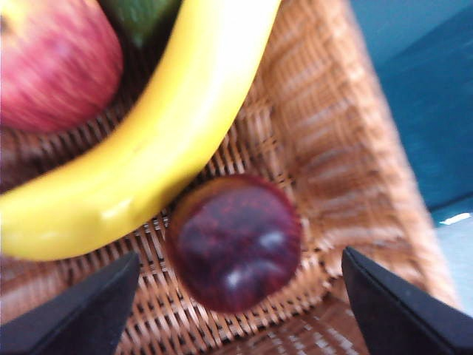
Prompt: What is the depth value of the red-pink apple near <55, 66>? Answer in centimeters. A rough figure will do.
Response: Estimated at 13 centimeters.

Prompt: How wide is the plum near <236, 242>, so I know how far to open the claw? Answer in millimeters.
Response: Looks like 57 millimeters.

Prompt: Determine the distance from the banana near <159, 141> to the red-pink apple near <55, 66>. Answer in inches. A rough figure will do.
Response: Close to 2 inches.

